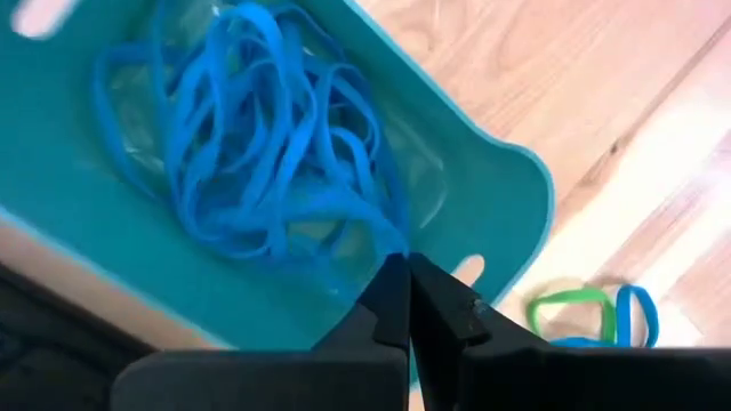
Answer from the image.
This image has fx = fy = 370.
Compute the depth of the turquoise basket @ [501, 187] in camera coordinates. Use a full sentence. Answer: Measured from the camera, the turquoise basket @ [501, 187] is 134 mm away.
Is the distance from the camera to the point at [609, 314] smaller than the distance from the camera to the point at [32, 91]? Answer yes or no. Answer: no
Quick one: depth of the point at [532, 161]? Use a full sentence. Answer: From the lens, the point at [532, 161] is about 113 mm away.
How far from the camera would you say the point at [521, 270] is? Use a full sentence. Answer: From the lens, the point at [521, 270] is about 116 mm away.
